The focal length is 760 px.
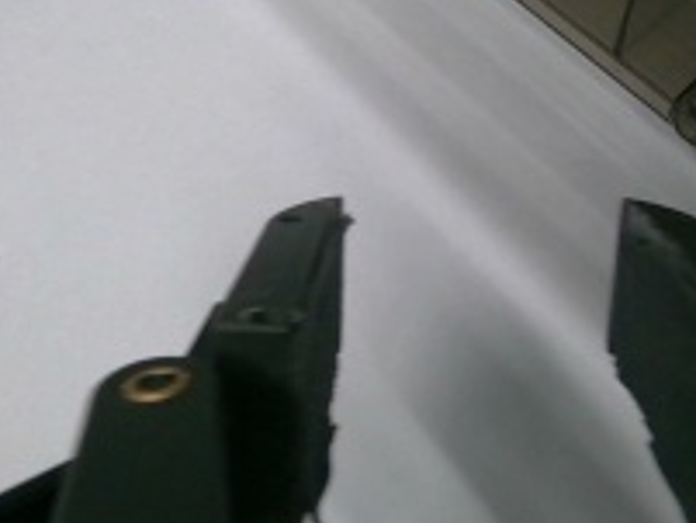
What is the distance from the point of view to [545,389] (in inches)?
4.92

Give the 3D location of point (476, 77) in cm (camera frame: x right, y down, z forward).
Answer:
(2.6, -3.7, 14.8)

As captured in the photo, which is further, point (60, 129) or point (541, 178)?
point (60, 129)

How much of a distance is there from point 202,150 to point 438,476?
7.8 centimetres

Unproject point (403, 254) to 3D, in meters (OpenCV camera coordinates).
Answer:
(0.010, -0.001, 0.138)

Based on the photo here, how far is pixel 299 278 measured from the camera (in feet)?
0.256

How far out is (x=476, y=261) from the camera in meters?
0.135

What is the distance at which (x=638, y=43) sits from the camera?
131 mm

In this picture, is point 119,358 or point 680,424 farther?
point 119,358

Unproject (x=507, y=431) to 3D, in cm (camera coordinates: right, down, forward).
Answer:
(2.6, 2.8, 12.4)

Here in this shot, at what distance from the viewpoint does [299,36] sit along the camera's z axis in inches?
6.25

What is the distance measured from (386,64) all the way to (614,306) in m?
0.078

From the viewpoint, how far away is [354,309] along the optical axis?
0.445ft

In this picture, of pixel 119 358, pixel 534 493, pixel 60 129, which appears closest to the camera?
pixel 534 493

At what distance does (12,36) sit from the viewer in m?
0.173

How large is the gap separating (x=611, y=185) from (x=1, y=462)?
0.119 m

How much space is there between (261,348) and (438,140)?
0.279 ft

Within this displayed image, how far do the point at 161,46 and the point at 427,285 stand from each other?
0.081m

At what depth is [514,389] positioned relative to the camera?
0.126m

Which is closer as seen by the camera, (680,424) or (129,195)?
(680,424)

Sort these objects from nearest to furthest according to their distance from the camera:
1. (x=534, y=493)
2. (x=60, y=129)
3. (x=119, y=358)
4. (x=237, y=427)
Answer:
(x=237, y=427)
(x=534, y=493)
(x=119, y=358)
(x=60, y=129)

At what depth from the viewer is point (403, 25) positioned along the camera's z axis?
0.155 metres
